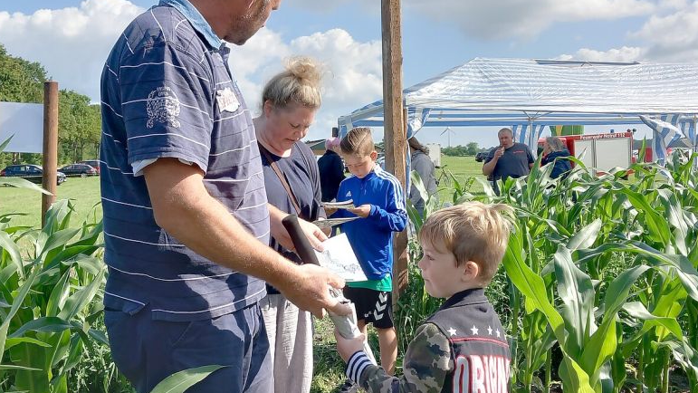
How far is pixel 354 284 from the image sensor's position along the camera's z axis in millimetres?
3273

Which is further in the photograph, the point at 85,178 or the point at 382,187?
the point at 85,178

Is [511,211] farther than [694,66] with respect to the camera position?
No

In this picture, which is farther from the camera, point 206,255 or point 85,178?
point 85,178

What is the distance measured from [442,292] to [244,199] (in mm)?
644

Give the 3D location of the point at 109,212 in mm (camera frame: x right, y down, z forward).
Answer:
(-549, 36, 1331)

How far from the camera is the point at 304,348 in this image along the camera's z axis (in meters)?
2.19

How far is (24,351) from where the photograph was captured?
1921 millimetres

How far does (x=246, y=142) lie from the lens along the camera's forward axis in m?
1.42

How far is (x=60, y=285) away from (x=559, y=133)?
2087 cm

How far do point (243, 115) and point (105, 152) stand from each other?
1.09ft

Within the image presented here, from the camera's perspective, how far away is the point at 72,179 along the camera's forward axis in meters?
36.1

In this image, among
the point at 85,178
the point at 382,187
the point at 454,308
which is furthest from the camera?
the point at 85,178

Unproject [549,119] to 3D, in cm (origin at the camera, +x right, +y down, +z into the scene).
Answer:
(617, -236, 1794)

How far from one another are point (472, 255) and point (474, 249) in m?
0.02

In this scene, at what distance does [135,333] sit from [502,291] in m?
2.76

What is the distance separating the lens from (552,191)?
11.4ft

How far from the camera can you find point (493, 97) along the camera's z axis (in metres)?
11.5

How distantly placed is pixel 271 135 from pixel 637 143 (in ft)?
61.0

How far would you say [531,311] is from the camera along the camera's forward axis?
227 centimetres

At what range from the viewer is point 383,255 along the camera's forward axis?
3.22 m

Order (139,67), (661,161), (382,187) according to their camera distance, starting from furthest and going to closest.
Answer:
(661,161)
(382,187)
(139,67)

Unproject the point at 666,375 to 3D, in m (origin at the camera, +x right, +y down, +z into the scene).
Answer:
(1.56, 0.88, 2.85)
